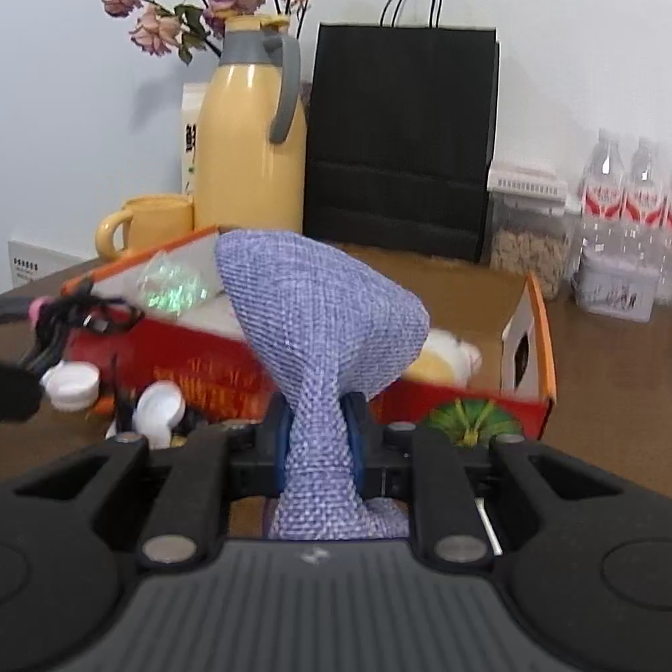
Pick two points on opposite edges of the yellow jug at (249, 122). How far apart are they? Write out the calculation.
Actual size ≈ 13.1 cm
Edge pixels: (198, 120), (306, 125)
Apparent size = √((306 - 198)² + (125 - 120)²) = 108 px
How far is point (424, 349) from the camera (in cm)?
30.1
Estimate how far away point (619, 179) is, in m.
0.584
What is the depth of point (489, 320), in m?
0.452
